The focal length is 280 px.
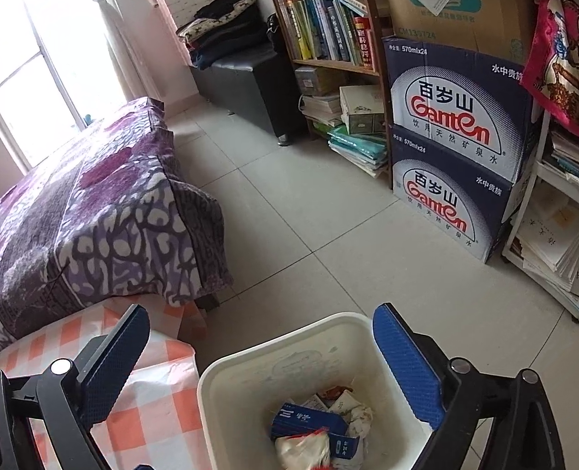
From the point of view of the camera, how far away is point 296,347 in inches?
13.07

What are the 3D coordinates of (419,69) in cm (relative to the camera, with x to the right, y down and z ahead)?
(28.9, -34.9, 48.8)

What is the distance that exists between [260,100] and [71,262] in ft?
2.973

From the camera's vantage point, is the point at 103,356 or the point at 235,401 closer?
the point at 103,356

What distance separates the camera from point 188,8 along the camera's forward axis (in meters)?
1.301

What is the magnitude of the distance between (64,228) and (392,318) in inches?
25.70

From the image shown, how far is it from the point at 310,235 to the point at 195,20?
1529 mm

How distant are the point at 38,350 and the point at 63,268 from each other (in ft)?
0.601

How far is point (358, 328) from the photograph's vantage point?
0.324 meters

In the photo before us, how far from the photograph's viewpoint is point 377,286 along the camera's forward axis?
0.636 meters

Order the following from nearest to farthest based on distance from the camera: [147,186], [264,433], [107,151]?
1. [264,433]
2. [147,186]
3. [107,151]

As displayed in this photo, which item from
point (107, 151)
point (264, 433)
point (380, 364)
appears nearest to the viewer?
point (380, 364)

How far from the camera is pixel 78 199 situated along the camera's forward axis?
1.806 ft

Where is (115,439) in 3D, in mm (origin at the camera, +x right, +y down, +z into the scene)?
(-215, 268, 242)

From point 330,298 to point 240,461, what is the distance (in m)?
0.432

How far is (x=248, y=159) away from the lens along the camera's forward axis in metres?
1.198

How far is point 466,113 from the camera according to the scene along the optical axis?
1.480 ft

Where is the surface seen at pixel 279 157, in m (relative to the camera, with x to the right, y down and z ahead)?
(-0.038, -0.318, 1.143)

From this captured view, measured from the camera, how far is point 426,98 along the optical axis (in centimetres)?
52.4

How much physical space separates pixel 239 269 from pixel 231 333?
0.196 m

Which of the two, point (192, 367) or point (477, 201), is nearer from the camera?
point (192, 367)

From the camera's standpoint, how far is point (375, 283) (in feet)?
2.111

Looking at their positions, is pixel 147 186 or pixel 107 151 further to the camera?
pixel 107 151
